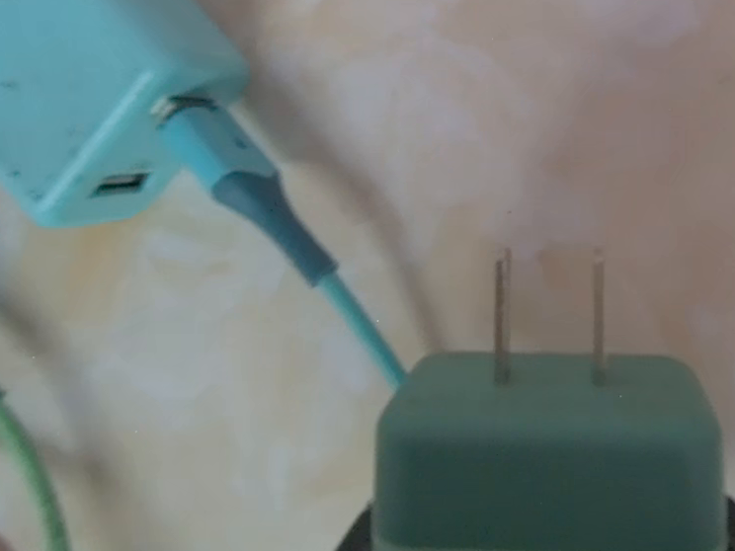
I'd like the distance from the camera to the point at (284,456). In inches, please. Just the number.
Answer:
5.8
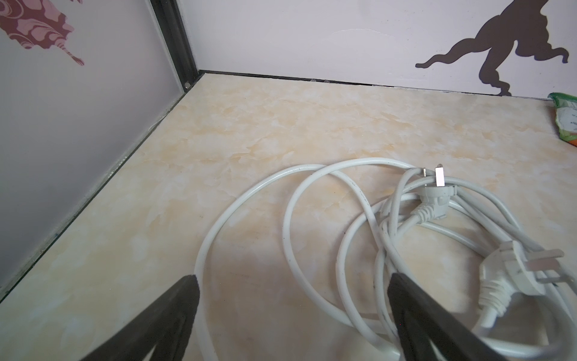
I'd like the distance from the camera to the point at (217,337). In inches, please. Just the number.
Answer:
5.5
